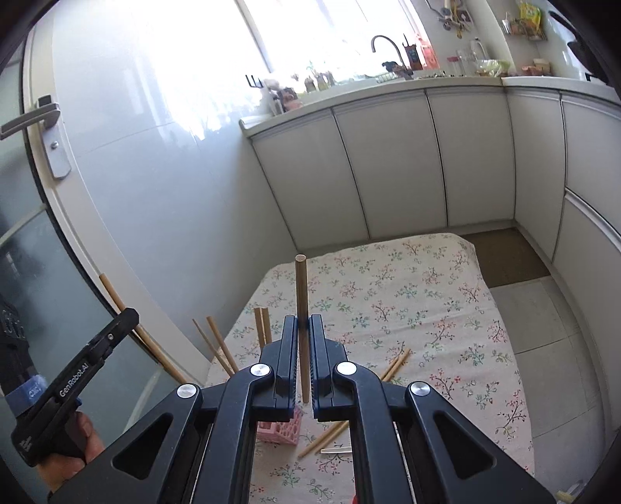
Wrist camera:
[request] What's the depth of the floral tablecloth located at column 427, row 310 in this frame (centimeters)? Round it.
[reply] Estimated at 43 centimeters.
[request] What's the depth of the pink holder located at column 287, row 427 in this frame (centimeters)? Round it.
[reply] Estimated at 29 centimeters.
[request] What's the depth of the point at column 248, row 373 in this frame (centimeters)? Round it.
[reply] Estimated at 7 centimeters.
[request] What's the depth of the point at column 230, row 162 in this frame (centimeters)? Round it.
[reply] Estimated at 85 centimeters.
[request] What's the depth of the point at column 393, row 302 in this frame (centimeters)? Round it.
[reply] Estimated at 49 centimeters.
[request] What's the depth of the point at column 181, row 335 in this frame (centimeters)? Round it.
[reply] Estimated at 43 centimeters.
